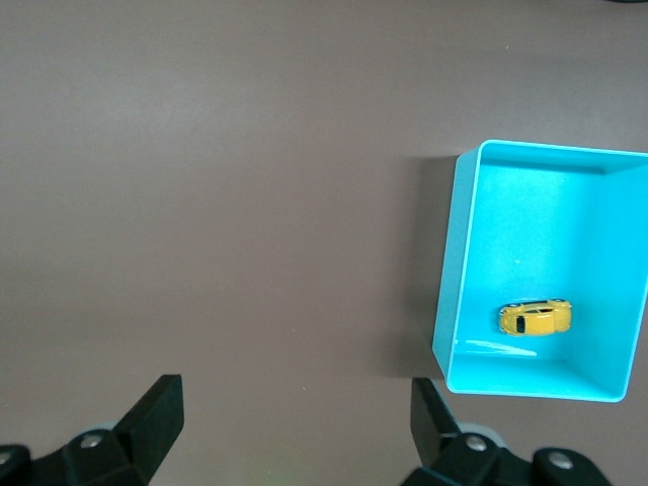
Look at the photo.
Is the part of the bin located at column 452, row 274 lost if only the left half of the frame is kept?
yes
If the camera had to face away from the car, which way would it rotate, left or right?
left
